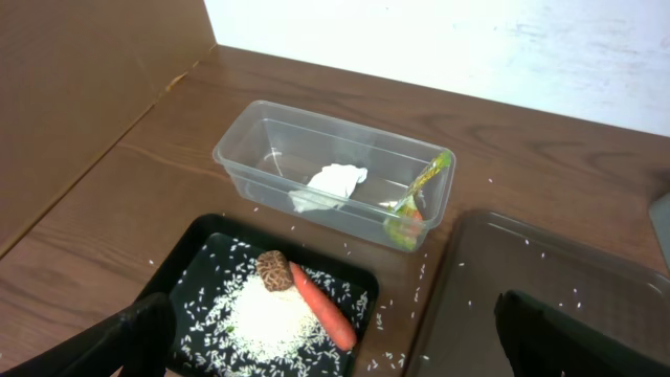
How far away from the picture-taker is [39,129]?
0.50 metres

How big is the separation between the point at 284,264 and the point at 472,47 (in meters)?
0.50

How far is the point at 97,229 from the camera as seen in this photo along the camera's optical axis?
20.09 inches

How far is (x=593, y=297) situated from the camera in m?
0.44

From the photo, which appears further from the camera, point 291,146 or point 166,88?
point 166,88

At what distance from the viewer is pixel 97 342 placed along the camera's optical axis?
0.215 feet

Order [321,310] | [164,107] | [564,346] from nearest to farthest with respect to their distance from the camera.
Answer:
1. [564,346]
2. [321,310]
3. [164,107]

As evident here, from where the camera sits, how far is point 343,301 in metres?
0.44

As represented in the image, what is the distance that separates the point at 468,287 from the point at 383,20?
48.4cm

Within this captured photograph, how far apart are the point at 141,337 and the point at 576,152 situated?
2.285 ft

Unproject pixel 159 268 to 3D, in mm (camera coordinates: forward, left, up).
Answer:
(428, 226, -101)

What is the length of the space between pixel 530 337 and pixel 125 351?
92 mm

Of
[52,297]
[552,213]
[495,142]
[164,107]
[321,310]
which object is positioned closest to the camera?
[321,310]

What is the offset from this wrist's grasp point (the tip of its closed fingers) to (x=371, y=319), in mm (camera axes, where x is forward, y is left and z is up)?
(332, -43, -131)

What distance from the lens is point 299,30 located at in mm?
704

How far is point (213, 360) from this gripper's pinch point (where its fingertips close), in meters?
0.37

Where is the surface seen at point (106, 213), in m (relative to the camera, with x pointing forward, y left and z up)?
(0.528, 0.363, -0.038)

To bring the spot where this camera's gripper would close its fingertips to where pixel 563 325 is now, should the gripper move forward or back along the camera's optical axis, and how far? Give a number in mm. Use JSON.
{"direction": "back", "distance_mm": 24}

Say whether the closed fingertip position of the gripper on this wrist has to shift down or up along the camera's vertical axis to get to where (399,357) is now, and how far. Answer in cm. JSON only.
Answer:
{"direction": "down", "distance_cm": 16.7}

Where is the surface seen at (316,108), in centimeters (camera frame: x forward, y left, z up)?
(66.6, 4.1, 15.7)

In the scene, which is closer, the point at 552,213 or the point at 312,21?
the point at 552,213

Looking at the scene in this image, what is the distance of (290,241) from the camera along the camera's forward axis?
0.47m

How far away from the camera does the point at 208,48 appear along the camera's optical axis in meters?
0.79

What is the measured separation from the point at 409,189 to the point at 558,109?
0.41 metres

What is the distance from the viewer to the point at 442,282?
1.489ft

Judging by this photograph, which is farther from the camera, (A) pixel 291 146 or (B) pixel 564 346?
(A) pixel 291 146

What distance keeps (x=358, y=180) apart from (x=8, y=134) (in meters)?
0.49
